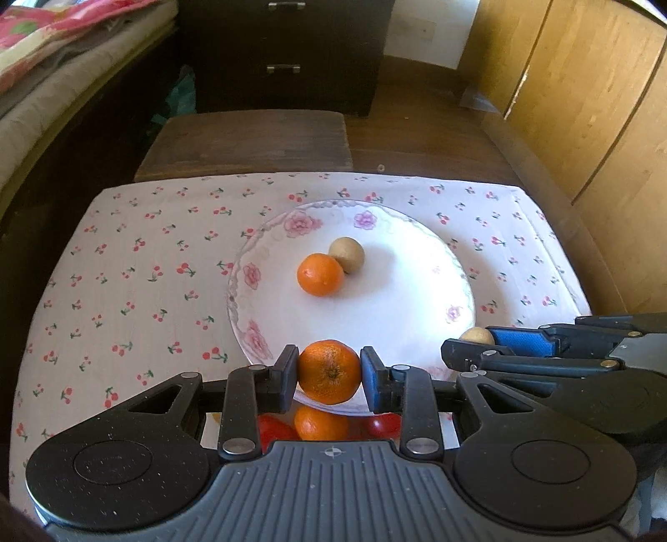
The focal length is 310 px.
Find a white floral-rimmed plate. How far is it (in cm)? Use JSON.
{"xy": [408, 299], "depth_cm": 25.2}
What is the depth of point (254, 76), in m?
0.723
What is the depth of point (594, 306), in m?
0.568
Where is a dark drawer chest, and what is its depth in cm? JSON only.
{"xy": [253, 53], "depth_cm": 66.1}
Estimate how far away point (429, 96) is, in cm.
107.7
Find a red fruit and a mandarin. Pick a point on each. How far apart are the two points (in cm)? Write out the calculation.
Red fruit: at (385, 426), depth ≈ 18.2 cm
Mandarin: at (320, 275), depth ≈ 23.0 cm
Offset across the image ≈ 10.5 cm
Depth offset = 23.0 - 18.2 = 4.8 cm
Distance = √(offset across the image² + depth offset²) = √(10.5² + 4.8²) = 11.5 cm
